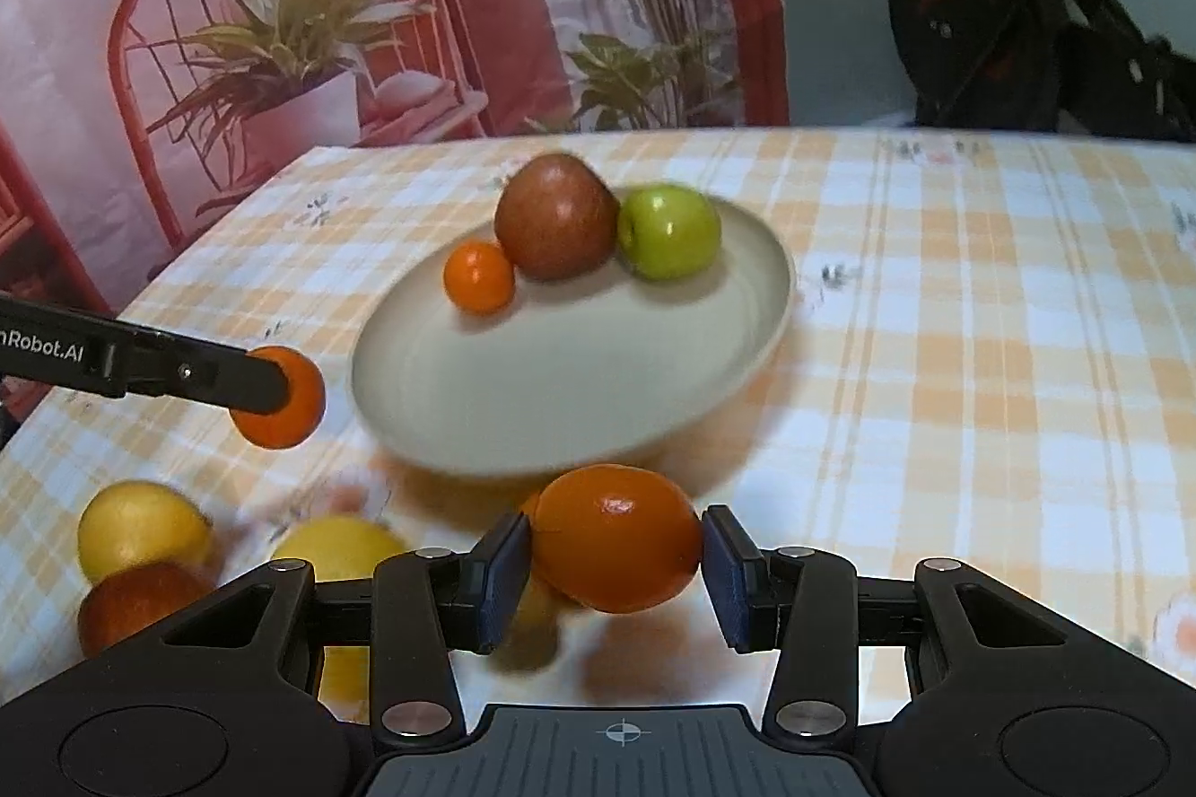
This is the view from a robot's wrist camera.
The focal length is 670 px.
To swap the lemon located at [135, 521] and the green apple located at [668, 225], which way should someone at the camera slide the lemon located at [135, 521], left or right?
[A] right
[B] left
A
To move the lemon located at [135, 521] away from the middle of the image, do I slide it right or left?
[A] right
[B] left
B
